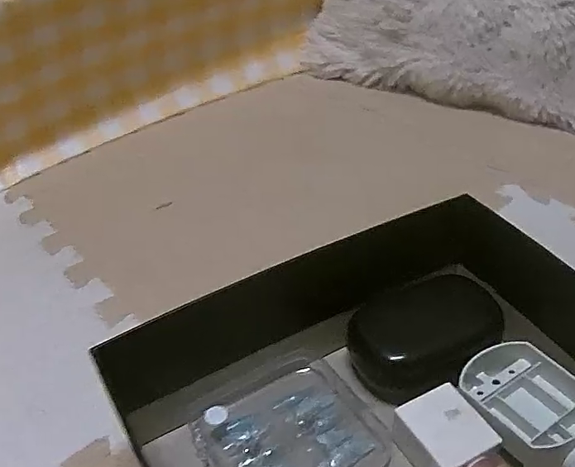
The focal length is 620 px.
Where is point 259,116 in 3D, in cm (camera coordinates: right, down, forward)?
(-2.6, -10.5, 54.9)

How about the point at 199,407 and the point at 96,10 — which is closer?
the point at 199,407

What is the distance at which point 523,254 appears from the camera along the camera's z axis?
279 mm

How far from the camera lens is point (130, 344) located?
9.44 inches

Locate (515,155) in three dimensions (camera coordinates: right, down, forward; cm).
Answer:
(18.2, -6.9, 47.8)

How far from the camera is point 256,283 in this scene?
26.2cm

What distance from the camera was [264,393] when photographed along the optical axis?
288 mm

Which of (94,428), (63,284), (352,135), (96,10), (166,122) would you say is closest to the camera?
(94,428)

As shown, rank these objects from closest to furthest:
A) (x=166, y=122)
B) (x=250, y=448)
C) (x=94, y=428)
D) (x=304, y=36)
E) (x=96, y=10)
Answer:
(x=250, y=448)
(x=94, y=428)
(x=96, y=10)
(x=166, y=122)
(x=304, y=36)

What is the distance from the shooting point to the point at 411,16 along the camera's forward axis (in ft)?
1.74

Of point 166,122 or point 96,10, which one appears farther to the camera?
point 166,122

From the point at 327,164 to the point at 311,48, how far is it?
198 mm

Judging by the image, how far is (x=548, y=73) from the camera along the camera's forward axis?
48.9 centimetres

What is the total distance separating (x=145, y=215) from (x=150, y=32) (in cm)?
17.9

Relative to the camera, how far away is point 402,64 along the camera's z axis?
0.55m

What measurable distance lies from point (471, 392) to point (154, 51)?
40.3cm

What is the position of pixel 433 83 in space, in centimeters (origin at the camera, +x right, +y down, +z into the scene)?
(12.9, -14.0, 54.2)

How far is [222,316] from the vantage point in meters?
0.26

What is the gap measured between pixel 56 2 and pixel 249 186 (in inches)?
8.18

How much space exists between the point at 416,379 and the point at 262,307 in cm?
7.7

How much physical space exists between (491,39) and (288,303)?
0.35 meters

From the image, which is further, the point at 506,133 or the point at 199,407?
the point at 506,133

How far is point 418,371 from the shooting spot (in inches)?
10.58
